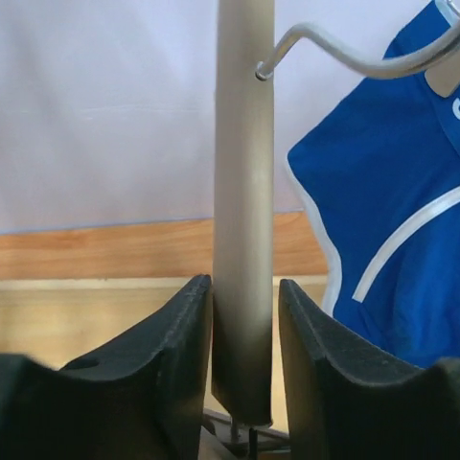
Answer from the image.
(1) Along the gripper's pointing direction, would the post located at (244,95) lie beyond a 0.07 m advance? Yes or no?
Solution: No.
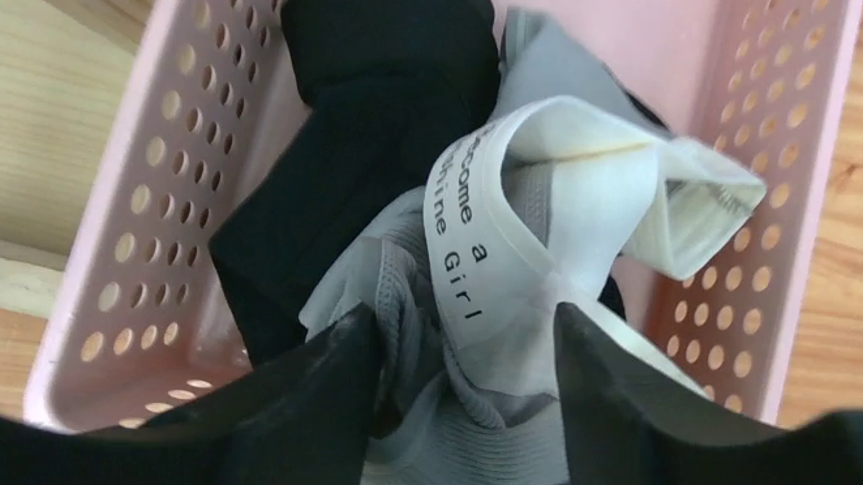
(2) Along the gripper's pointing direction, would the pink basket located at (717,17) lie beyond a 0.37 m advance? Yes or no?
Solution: No.
